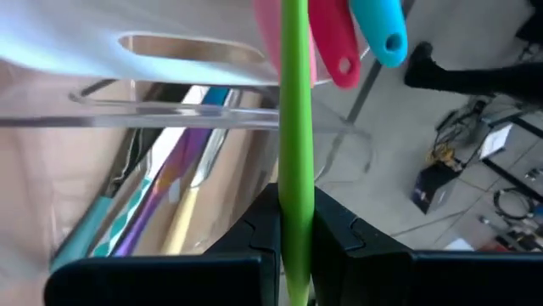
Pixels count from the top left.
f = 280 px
Now find how far the green utensil handle seen at <294, 127> is from the surface at <201, 172>. Measure in millimeters. No need to be exact.
~165 millimeters
So how far away from us is the green utensil handle seen at <294, 127> in this picture? Measure in millimeters. No need to be exact.
~81 millimeters
Which is the more faraway one, the surface at <461, 117> or the surface at <528, 131>?
the surface at <528, 131>
Which object, the surface at <201, 172> or the surface at <97, 130>, has more distance to the camera?
the surface at <201, 172>
What's the distance from my viewpoint to the surface at <296, 240>? Measure in millimeters. No need to be exact.
~80 millimeters
